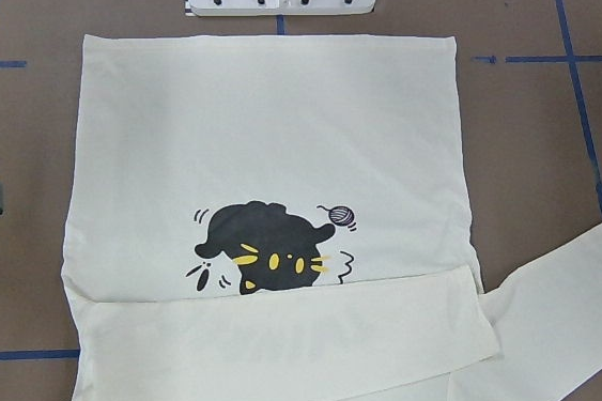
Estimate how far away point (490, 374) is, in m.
0.811
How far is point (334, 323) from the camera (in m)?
0.843
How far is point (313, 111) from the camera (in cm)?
96.2
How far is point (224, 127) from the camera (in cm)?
95.2
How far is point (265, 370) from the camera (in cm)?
81.7
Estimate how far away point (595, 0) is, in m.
1.071
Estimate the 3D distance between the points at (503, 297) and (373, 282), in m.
0.150
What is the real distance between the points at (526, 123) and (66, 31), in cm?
63.4
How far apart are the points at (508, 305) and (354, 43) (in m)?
0.417
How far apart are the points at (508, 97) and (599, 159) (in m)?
0.145
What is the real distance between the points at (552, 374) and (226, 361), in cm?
36.5
